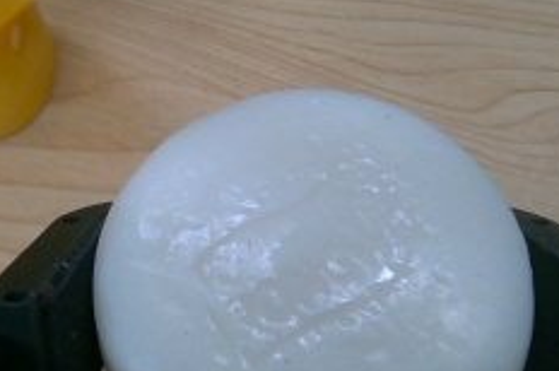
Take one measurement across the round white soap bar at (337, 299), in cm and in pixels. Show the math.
True size ≈ 6.1 cm
Endpoints: (95, 299), (531, 299)
Size in the image = 531 - 95 = 436 px
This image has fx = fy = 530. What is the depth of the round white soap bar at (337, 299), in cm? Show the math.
Depth = focal length × true size / size in the image = 530 × 6.1 / 436 = 7.4 cm
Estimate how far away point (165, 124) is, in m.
0.133
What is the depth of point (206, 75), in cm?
14.0
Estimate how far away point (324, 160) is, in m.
0.077
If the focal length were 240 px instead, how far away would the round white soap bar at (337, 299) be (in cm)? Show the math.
Depth = focal length × true size / size in the image = 240 × 6.1 / 436 = 3.4 cm
